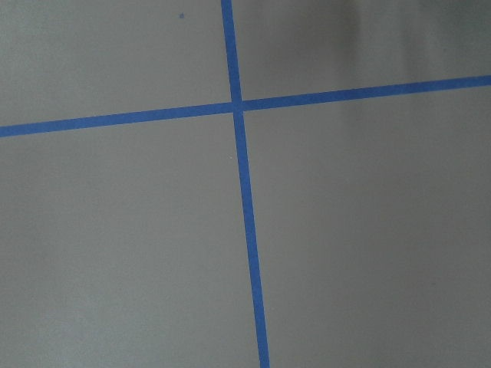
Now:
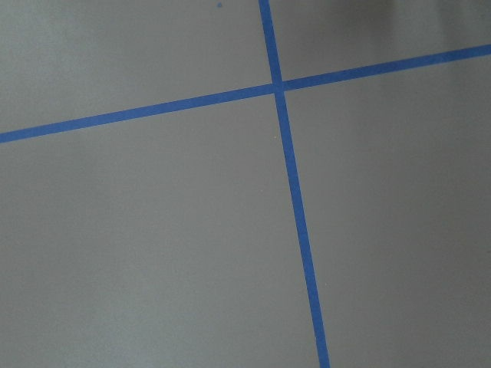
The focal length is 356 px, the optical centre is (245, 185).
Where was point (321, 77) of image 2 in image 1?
[281, 100]
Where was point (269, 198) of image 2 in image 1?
[222, 220]
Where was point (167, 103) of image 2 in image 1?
[121, 114]
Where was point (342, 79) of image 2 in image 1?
[302, 103]
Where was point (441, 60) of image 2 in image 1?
[402, 91]
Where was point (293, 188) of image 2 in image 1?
[246, 210]
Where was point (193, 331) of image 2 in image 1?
[136, 350]
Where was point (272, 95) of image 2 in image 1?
[231, 114]
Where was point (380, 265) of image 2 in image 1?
[328, 292]
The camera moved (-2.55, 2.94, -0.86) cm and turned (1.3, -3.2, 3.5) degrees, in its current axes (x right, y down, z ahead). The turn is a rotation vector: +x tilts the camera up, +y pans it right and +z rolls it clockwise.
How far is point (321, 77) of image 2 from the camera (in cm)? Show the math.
In image 1: (281, 100)
Lens distortion: small
Without the rotation = (281, 100) rotated by (-1.3, 3.2, -3.5) degrees = (296, 105)
Shift in y = 105 - 77 = 28 px
Pixels from centre = 105 - 185 = -80 px
Depth = (focal length · move down - pixels from centre · move ahead) / shift = (356 · 2.94 - (-80) · (-0.86)) / 28 = (1046.64 - 68.8) / 28 = 977.84 / 28 = 34.9 cm
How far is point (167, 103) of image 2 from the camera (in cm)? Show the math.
In image 1: (121, 114)
Lens distortion: small
Without the rotation = (121, 114) rotated by (-1.3, 3.2, -3.5) degrees = (140, 130)
Shift in x = 140 - 167 = -27 px
Pixels from centre = 140 - 245 = -105 px
Depth = (focal length · move right - pixels from centre · move ahead) / shift = (356 · (-2.55) - (-105) · (-0.86)) / (-27) = (-907.8 - 90.3) / (-27) = -998.1 / (-27) = 37.0 cm
